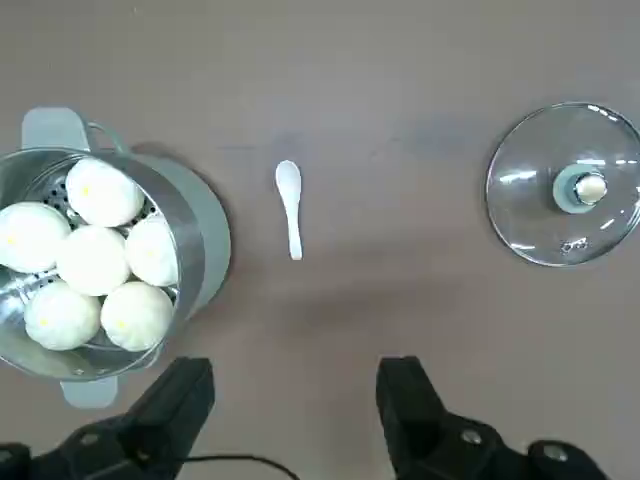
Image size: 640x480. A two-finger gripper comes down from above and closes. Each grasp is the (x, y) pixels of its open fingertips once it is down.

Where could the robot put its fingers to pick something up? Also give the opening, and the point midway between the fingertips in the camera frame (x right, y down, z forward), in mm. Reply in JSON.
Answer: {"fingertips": [[556, 215], [605, 168]], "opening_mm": 89, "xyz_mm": [356, -72, 530]}

